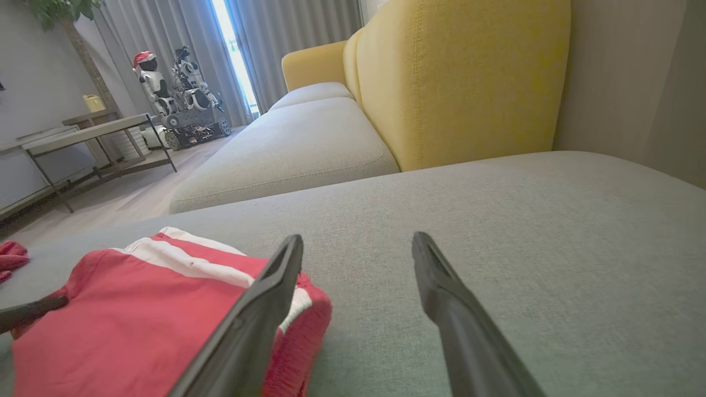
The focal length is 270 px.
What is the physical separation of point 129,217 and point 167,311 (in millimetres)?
1733

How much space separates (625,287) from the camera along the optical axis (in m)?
0.178

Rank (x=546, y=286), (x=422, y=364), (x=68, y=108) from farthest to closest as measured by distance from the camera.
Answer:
(x=68, y=108) → (x=546, y=286) → (x=422, y=364)

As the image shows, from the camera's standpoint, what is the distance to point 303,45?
327.2 centimetres

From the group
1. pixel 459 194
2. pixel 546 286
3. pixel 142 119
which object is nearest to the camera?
pixel 546 286

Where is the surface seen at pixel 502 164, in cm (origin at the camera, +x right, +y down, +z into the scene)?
(21.9, -8.3, 39.6)

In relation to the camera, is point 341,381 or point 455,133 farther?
point 455,133

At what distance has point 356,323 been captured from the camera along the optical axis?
191mm

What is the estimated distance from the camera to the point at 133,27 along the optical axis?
3.008 meters

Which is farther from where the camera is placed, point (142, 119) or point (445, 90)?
point (142, 119)

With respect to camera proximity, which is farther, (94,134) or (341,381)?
(94,134)

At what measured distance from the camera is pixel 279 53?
10.822 ft

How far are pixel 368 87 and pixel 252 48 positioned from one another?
299.1cm

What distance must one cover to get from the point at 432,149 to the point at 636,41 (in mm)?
338

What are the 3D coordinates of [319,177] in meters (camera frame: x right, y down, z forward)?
(-0.076, -0.099, 0.610)

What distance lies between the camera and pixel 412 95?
1.697 feet

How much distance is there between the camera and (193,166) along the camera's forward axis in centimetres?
222.8

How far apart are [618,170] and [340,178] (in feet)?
1.519

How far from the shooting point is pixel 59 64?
2404 mm

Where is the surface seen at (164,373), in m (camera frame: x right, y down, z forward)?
(-0.116, 0.094, 0.163)

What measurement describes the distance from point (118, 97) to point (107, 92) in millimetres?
250

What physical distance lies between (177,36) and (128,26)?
0.560 m

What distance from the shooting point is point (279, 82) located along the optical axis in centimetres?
345.5
